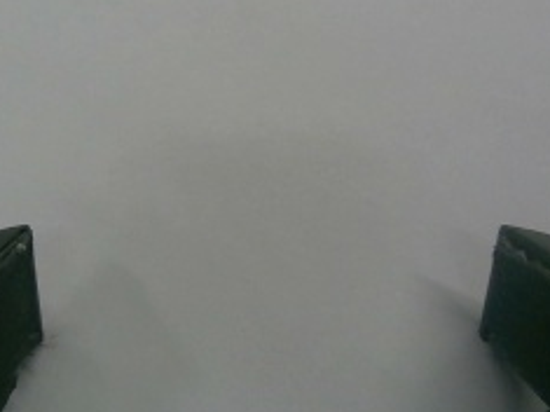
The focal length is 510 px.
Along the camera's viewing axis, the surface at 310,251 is 11 centimetres out.
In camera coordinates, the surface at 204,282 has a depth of 11 centimetres.
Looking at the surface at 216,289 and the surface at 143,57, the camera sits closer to the surface at 216,289.
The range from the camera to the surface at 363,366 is 10 centimetres.
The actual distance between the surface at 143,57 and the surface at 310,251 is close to 8 centimetres.
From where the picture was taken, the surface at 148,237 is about 11 centimetres away.
